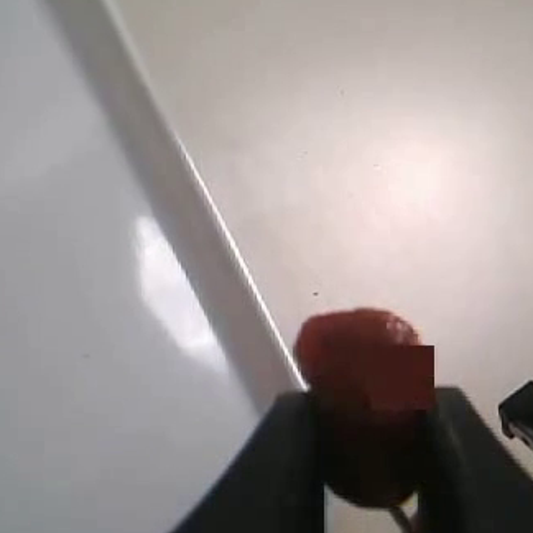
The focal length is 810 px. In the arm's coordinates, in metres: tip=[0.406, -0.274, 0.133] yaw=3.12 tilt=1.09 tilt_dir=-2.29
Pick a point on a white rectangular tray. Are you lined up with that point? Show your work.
White rectangular tray: pixel (51, 389)
Spot straight below the gripper: (368, 448)
Gap right in the image ≈ 0.035 m (measured in the arm's xy plane; from this camera angle, the point appears left of the landing spot)
Gap up in the image ≈ 0.034 m
Image right, in the arm's axes = (cos(yaw), sin(yaw)) = (cos(3.12), sin(3.12)) = (-1.000, 0.022)
Image up, in the arm's axes = (-sin(yaw), cos(yaw)) = (-0.022, -1.000)
Move = gap right * image right + gap up * image up = 0.035 * (-1.000, 0.022) + 0.034 * (-0.022, -1.000) = (-0.036, -0.033) m
Goal = tip + move = (0.406, -0.274) + (-0.036, -0.033) = (0.370, -0.307) m
Distance to move = sqrt((-0.036)^2 + (-0.033)^2) = 0.049 m
Lined up (within 0.02 m)? 0.049 >= 0.02, so no
